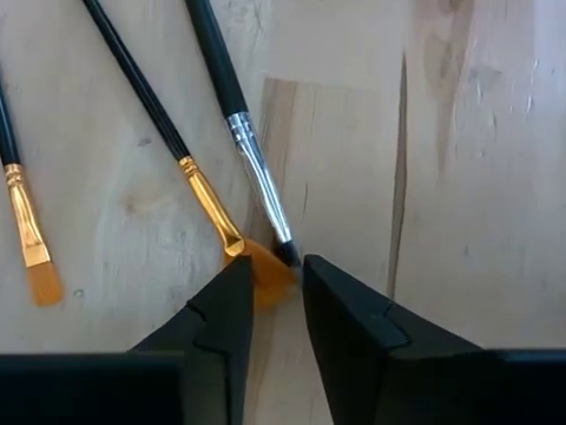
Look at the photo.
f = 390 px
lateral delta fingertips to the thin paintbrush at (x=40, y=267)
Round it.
Approximately 7 centimetres to the left.
